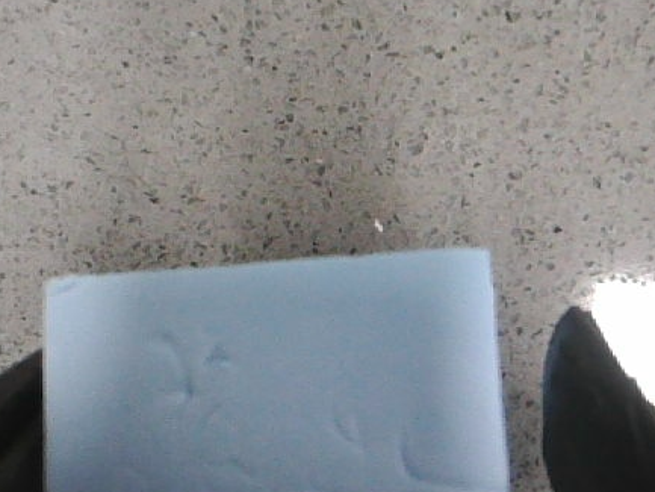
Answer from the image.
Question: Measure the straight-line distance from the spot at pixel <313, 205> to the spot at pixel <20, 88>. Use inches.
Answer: 4.1 in

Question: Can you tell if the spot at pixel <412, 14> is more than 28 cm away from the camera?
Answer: no

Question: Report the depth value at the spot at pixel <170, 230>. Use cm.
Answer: 22.2 cm

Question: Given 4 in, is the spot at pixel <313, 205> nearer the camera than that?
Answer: no

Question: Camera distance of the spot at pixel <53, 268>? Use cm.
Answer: 22.6 cm

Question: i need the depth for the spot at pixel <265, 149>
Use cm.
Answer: 22.0 cm

